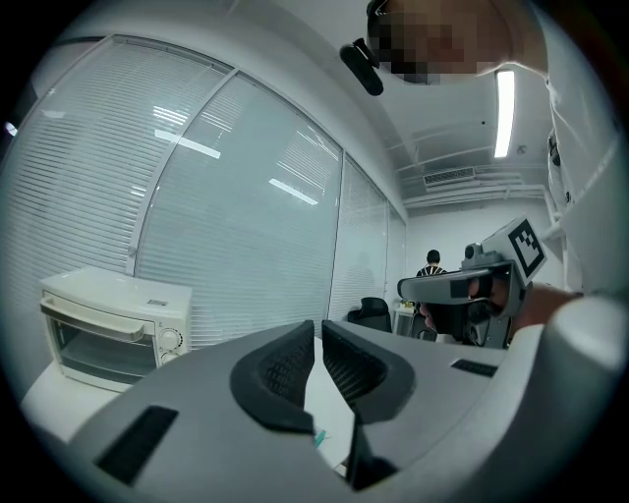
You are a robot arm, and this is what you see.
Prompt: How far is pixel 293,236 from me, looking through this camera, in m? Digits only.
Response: 0.824

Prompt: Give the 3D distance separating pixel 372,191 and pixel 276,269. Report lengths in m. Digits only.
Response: 1.487

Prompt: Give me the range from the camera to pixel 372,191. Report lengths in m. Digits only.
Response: 1.627

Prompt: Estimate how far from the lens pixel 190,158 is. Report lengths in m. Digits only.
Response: 0.452

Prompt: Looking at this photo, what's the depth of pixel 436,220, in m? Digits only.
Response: 2.472

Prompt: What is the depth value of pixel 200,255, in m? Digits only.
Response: 0.507

